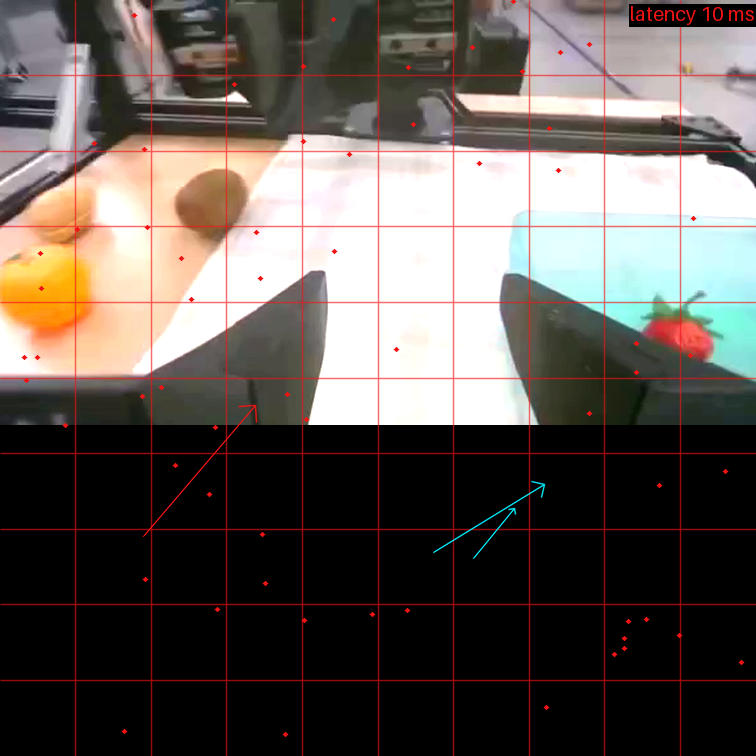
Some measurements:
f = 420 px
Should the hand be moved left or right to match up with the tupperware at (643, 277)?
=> Hmm, right.
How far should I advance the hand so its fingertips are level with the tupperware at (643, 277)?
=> 16.1 centimetres ahead.
